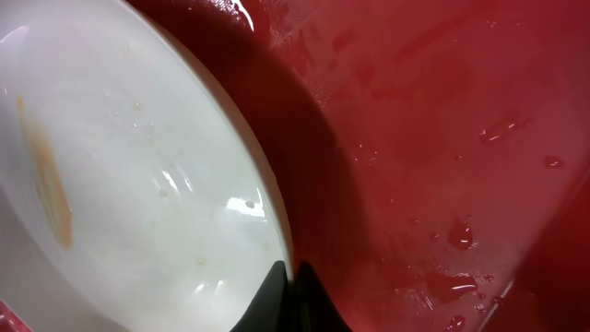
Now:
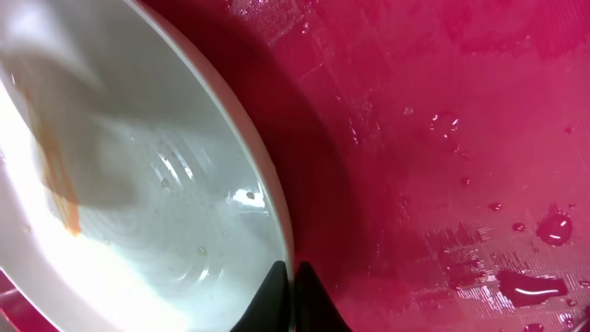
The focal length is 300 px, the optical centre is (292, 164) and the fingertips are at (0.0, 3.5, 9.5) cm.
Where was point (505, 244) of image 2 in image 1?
[426, 251]
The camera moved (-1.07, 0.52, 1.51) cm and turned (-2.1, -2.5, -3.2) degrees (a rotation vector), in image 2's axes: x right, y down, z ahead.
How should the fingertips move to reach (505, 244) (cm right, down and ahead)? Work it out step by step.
In image 1: (426, 251)
Lens distortion: small
Without the rotation = (426, 251) rotated by (2.1, 2.5, 3.2) degrees = (436, 249)
Parallax in x = 436 − 505 = -69 px
Pixels from centre = 436 − 292 = 144 px
Depth = (focal length × move right − pixels from centre × move ahead) / parallax = (300 × (-1.07) − 144 × 1.51) / (-69) = (-321 − 217.44) / (-69) = -538.44 / (-69) = 7.8 cm
Right of the camera = (x − centre x) × depth / focal length = (505 − 292) × 7.8 / 300 = 5.5 cm
Down from the camera = (y − centre y) × depth / focal length = (244 − 164) × 7.8 / 300 = 2.1 cm
Offset = (right, down, depth) − fingertips = (5.5, 2.1, 7.8) − (0.0, 3.5, 9.5) = (5.5, -1.4, -1.7) cm
Would closing now pinch that exact spot? no
